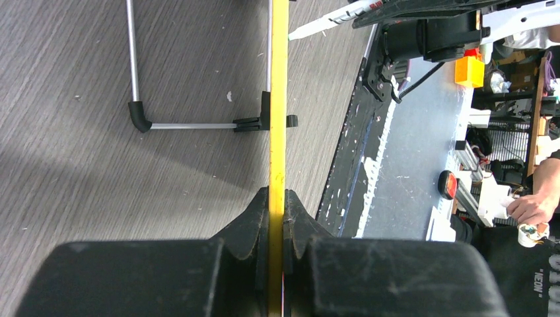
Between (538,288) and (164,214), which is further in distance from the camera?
(538,288)

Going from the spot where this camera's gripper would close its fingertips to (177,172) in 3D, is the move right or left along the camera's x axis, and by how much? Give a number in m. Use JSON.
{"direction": "left", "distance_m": 0.091}

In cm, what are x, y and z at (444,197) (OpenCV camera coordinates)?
(42.5, 9.5, 73.3)

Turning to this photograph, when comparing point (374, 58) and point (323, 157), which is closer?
point (323, 157)

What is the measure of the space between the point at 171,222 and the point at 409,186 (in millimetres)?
510

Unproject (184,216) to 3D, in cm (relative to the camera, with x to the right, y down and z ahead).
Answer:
(-8.9, 5.3, 26.7)

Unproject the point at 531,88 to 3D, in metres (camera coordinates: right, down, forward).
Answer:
(2.509, -0.720, 2.814)

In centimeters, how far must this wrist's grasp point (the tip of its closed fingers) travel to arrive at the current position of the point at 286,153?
20.8

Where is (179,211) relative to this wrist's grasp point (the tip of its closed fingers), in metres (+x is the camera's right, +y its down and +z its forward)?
(-0.090, 0.030, 0.114)

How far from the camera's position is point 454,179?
2.413ft

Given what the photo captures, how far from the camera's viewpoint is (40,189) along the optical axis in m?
0.194

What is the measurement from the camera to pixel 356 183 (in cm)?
46.4

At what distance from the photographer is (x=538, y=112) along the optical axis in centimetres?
229.7

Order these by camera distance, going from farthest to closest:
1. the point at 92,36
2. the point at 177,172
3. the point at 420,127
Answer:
the point at 420,127 → the point at 177,172 → the point at 92,36

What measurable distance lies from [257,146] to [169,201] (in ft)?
0.370

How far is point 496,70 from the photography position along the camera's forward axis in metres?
2.910

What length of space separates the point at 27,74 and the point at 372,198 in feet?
1.541

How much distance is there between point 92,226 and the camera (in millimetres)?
216

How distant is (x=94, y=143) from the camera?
0.214m

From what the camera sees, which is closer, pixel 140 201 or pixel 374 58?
pixel 140 201

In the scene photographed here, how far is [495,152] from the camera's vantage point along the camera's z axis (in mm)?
3365

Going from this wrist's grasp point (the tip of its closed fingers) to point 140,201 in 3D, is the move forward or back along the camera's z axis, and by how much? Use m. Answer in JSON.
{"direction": "forward", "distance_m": 0.090}

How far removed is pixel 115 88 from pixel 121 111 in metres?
0.018

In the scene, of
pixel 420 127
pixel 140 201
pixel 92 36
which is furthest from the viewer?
pixel 420 127

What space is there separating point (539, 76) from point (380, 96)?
2.864 meters

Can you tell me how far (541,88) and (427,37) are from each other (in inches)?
110.26

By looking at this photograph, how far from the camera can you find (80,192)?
0.210m
